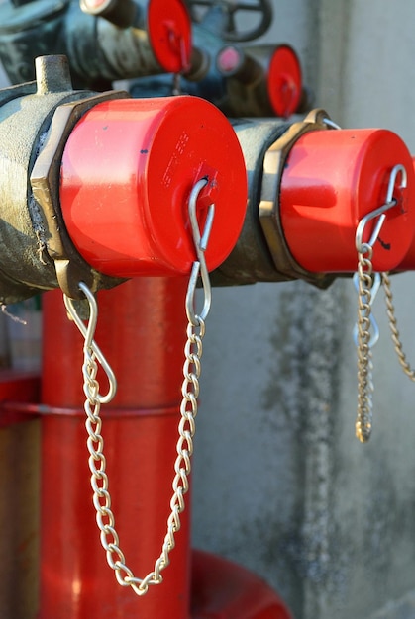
Query: How far away from the viewer does the smaller red cap at pixel (x=284, y=81) sit? Roughly is fine.
Result: 1180 millimeters.
Query: Depth-wise, which is further back, the point at (x=134, y=135) or the point at (x=110, y=299)?
Result: The point at (x=110, y=299).
Query: Distance from camera: which is greater, the point at (x=149, y=140) or the point at (x=410, y=37)?
Result: The point at (x=410, y=37).
